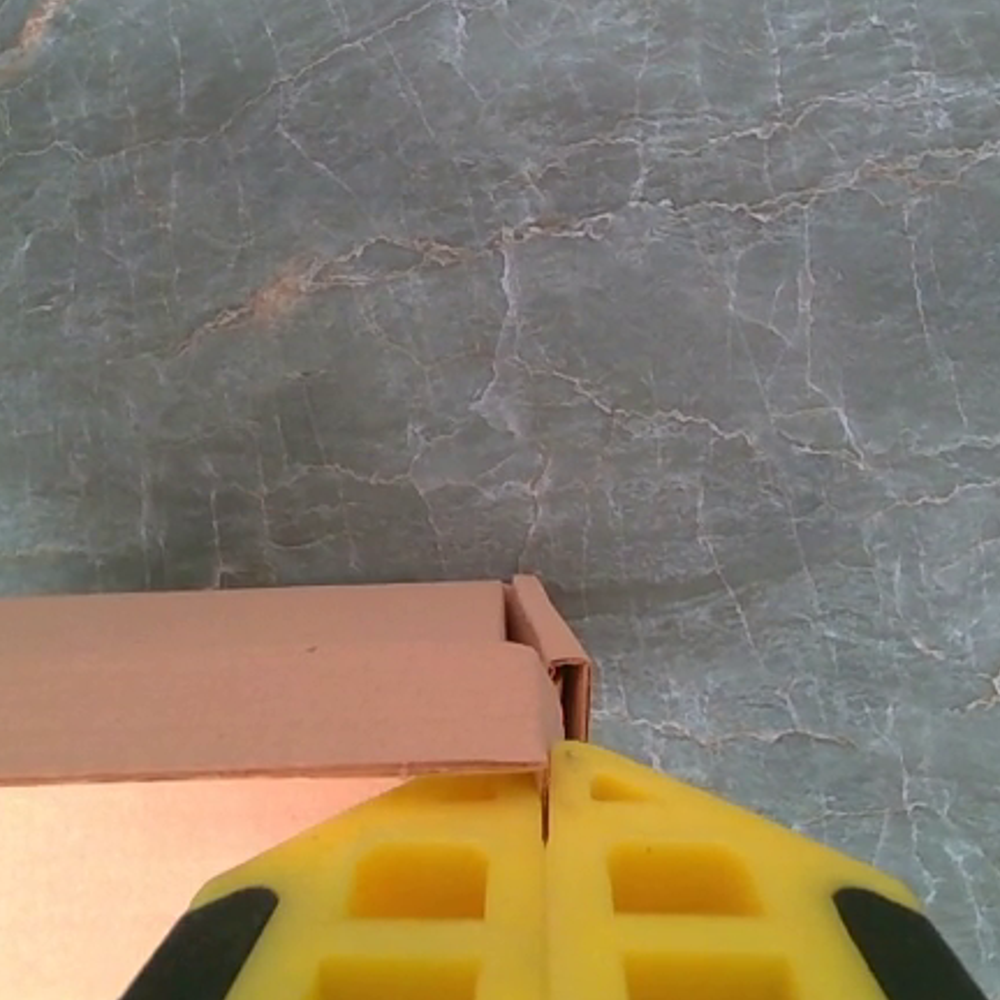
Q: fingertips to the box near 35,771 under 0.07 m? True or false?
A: true
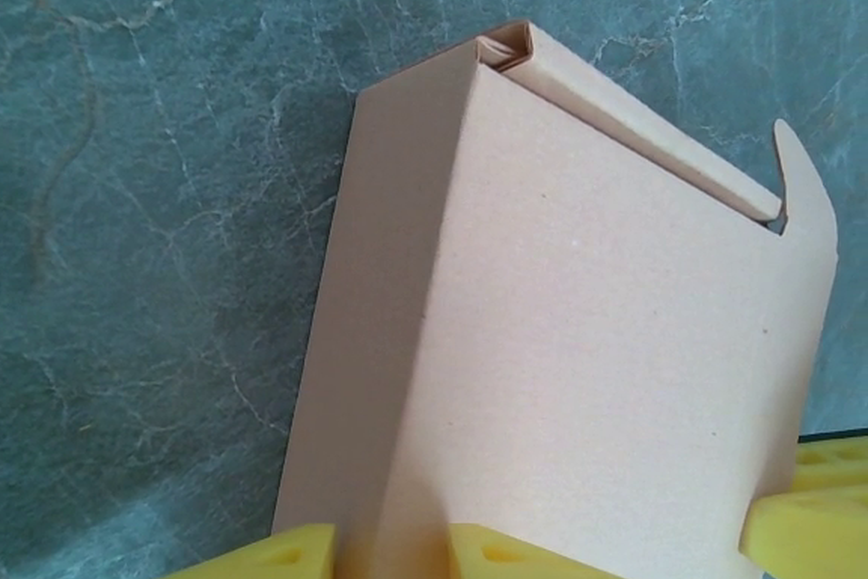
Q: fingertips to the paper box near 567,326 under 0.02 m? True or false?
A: false
